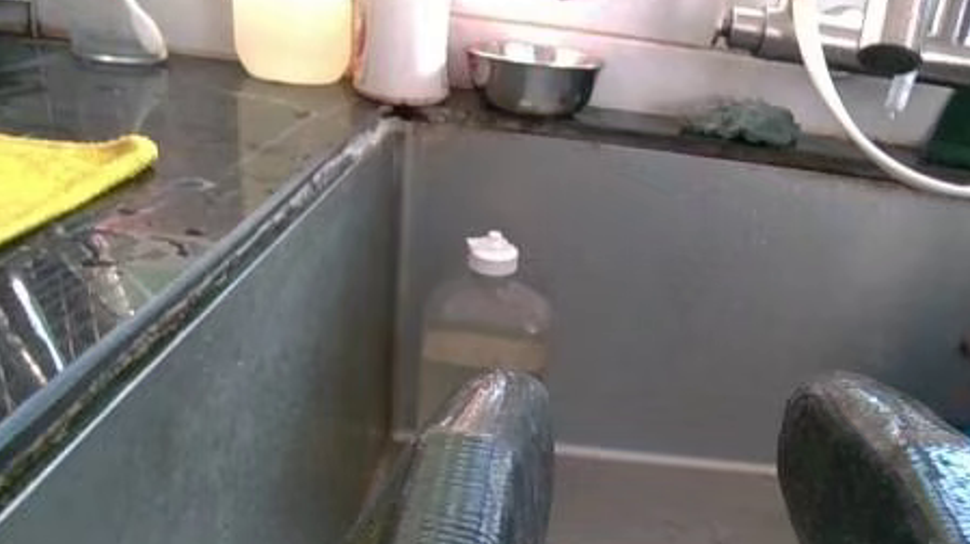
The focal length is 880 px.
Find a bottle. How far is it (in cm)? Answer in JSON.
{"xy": [487, 320], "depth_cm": 50.4}
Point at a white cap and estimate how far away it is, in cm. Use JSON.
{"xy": [493, 255], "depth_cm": 48.9}
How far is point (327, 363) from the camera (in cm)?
38.1
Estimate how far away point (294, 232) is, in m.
0.318
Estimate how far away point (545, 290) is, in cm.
54.7
